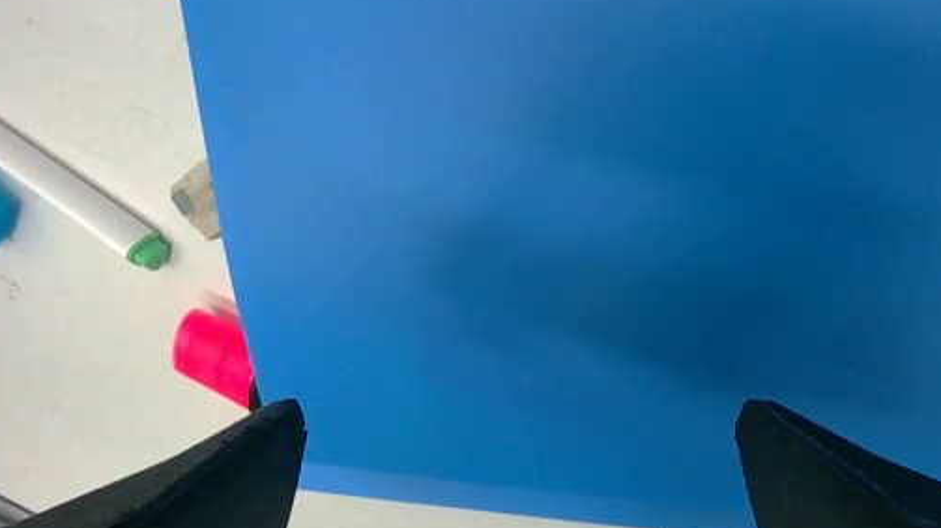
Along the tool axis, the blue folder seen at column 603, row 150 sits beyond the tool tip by 2.3 inches.
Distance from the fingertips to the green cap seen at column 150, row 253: 6.4 inches.
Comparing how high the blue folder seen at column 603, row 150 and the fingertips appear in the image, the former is higher.
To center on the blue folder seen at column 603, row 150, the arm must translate right.
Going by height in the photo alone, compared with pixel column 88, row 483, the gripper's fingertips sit higher.
